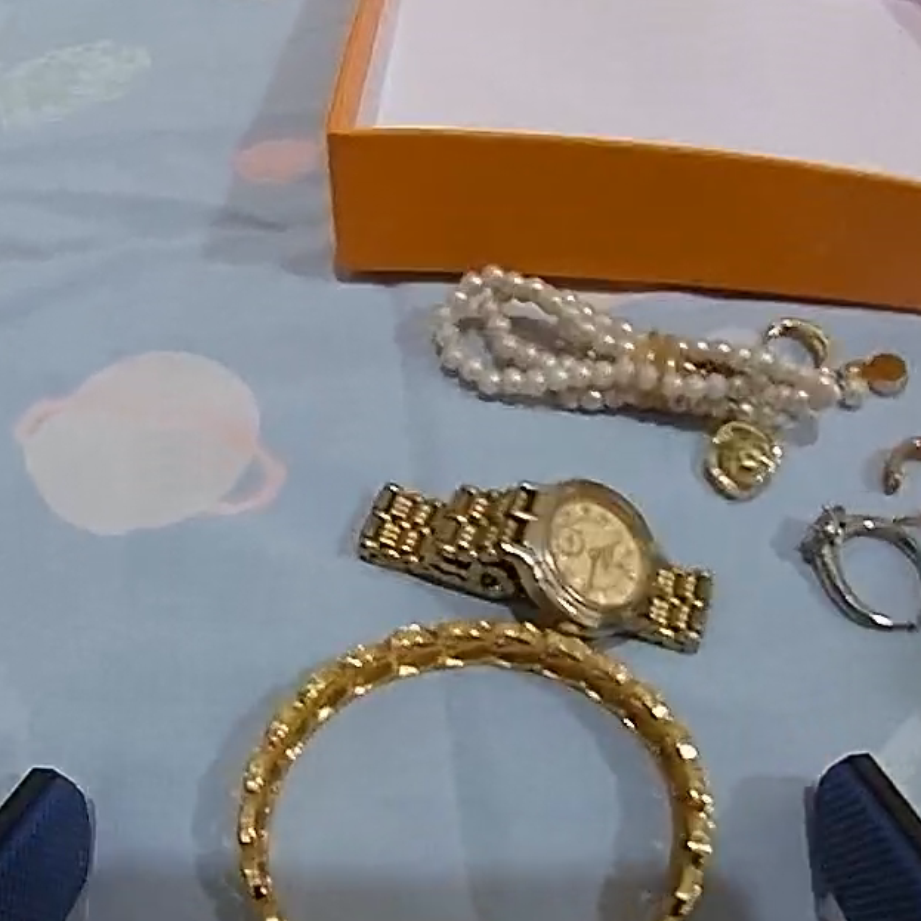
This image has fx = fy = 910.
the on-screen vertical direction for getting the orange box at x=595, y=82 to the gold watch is down
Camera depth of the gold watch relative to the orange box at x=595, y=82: closer.
